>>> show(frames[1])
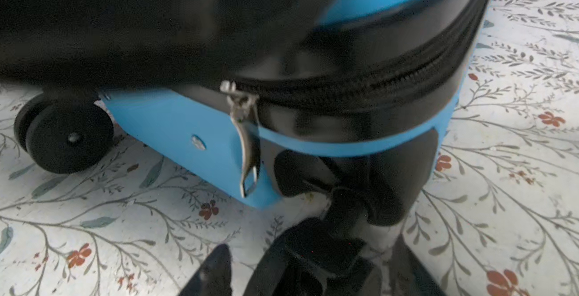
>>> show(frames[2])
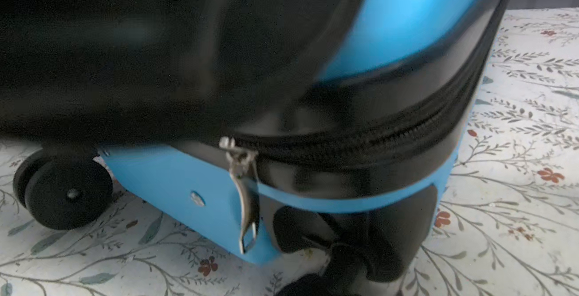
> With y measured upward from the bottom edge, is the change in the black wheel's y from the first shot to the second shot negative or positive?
negative
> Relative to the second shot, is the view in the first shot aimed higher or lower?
lower
